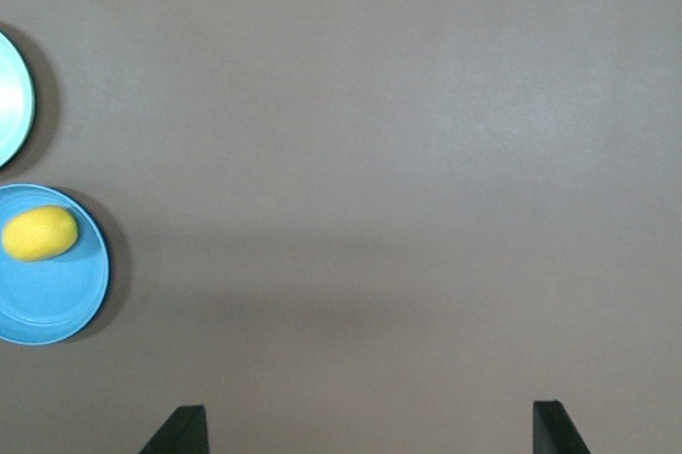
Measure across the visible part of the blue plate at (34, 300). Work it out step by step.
Actual span ≈ 19.7 cm
Opposite edges: (29, 184), (29, 344)
Span in pixels = 344 - 184 = 160 px
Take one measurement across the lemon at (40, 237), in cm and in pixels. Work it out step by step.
Actual span ≈ 5.8 cm
Opposite edges: (31, 209), (47, 258)
Span in pixels = sqrt((47 - 31)^2 + (258 - 209)^2) = 52 px
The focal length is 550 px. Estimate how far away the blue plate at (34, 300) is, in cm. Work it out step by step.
Depth = focal length * actual span / span in pixels = 550 * 19.7 / 160 = 67.7 cm
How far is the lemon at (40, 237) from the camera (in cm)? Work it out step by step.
Depth = focal length * actual span / span in pixels = 550 * 5.8 / 52 = 61.3 cm
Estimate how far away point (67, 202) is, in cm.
65.8
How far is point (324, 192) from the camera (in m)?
0.666
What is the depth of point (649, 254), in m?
0.654
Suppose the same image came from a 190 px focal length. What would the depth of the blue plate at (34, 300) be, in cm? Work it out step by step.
Depth = focal length * actual span / span in pixels = 190 * 19.7 / 160 = 23.4 cm
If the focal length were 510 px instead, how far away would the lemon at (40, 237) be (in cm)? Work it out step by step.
Depth = focal length * actual span / span in pixels = 510 * 5.8 / 52 = 56.9 cm
